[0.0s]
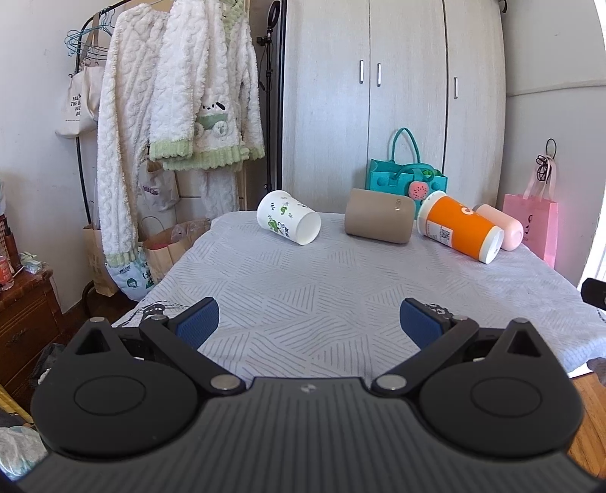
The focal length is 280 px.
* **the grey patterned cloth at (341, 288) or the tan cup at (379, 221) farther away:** the tan cup
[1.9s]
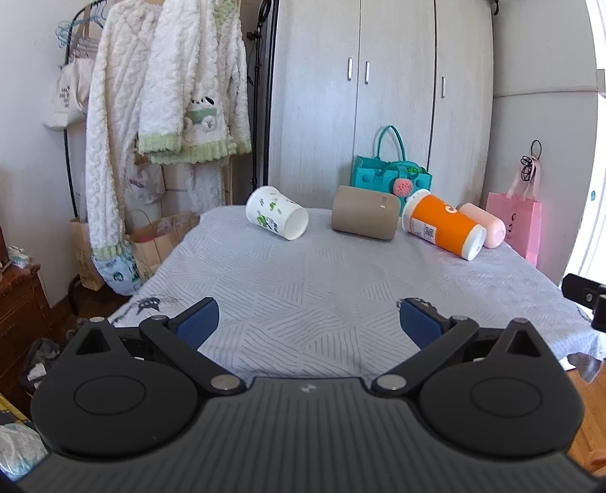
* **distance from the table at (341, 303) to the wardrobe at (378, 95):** 1.013 m
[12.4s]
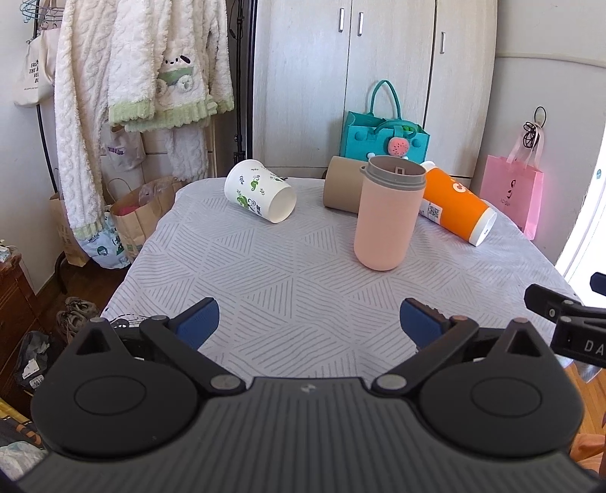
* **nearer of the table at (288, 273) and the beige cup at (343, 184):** the table
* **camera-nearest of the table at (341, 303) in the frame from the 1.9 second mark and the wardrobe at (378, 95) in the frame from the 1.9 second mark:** the table
